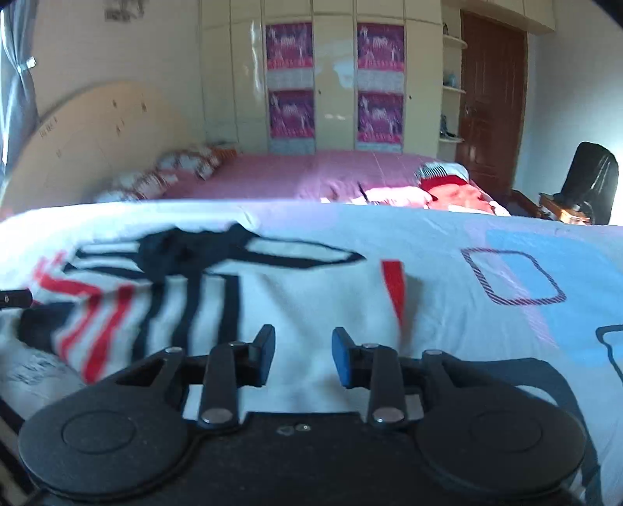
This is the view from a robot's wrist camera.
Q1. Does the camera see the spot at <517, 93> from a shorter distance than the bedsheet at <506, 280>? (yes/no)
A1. no

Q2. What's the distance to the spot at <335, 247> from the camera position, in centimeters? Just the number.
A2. 33.4

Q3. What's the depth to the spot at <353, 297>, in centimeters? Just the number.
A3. 23.9

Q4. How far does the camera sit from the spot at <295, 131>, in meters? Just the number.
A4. 2.389

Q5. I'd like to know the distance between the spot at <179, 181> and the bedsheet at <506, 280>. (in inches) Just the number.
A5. 59.4

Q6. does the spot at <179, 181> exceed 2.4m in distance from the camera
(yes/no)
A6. no

